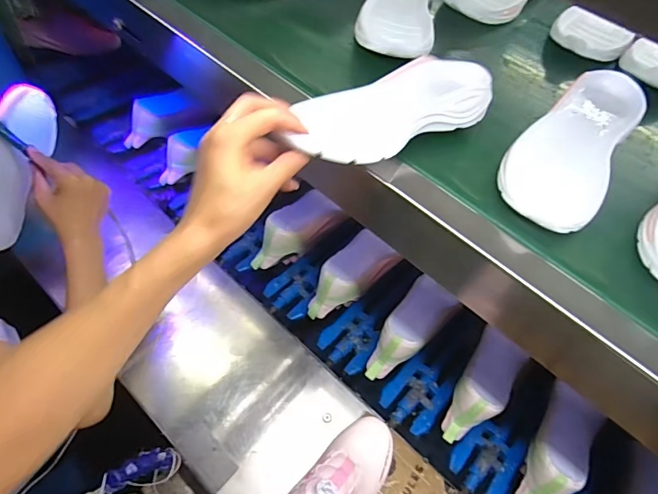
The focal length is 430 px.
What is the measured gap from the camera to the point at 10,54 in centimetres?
93.9

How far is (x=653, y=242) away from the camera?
38.5cm

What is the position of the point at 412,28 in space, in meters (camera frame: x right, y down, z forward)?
(0.104, -0.272, 0.536)

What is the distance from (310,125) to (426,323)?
16.19 inches

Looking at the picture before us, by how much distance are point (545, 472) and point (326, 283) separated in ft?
1.343

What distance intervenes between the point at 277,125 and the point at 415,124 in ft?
0.482

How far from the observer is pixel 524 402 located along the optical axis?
0.715 m

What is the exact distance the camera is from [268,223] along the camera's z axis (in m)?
0.758

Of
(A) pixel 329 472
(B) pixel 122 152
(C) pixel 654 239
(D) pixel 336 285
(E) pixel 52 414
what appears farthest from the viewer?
(B) pixel 122 152

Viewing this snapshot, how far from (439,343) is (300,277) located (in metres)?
0.279

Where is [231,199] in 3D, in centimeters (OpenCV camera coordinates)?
(-7.2, -3.5, 31.7)

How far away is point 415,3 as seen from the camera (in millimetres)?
572

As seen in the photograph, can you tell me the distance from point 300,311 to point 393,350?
0.193 metres

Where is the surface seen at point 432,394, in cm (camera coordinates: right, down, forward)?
(17.5, 24.8, 72.6)

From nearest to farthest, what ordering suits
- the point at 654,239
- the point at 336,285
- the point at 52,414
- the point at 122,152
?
the point at 52,414 → the point at 654,239 → the point at 336,285 → the point at 122,152

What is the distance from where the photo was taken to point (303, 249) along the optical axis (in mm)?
811

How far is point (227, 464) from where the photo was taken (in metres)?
0.587

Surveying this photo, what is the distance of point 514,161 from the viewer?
42.4cm

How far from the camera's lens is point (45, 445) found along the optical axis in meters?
0.285

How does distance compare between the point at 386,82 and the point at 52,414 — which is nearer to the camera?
the point at 52,414

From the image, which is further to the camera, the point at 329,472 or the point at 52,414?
the point at 329,472

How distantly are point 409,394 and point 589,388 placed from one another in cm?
30.8

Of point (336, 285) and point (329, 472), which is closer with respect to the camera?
point (329, 472)
